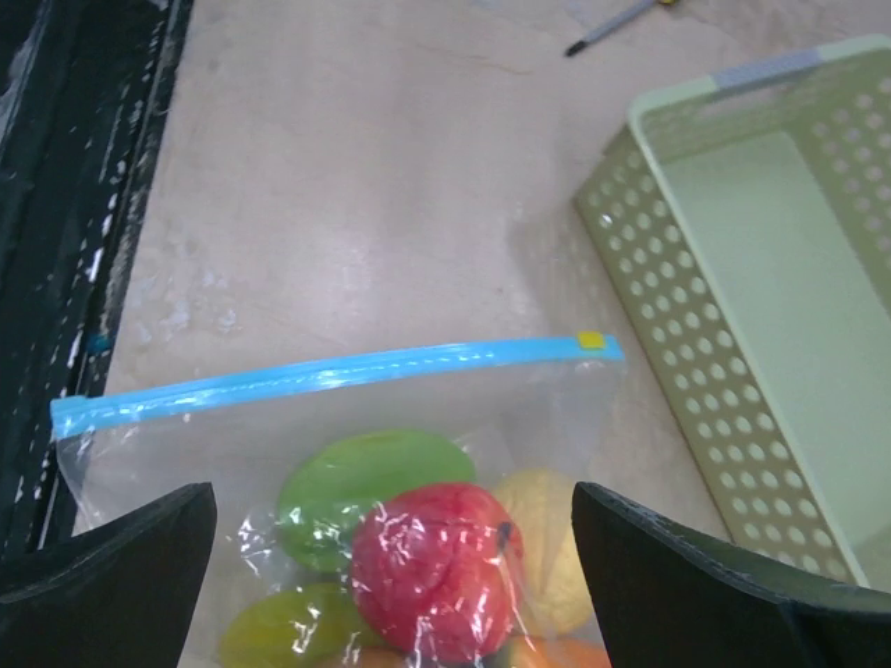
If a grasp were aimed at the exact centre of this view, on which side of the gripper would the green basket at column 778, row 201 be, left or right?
right
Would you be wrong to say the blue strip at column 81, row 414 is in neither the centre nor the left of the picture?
yes
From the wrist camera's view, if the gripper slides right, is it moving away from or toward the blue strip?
away from
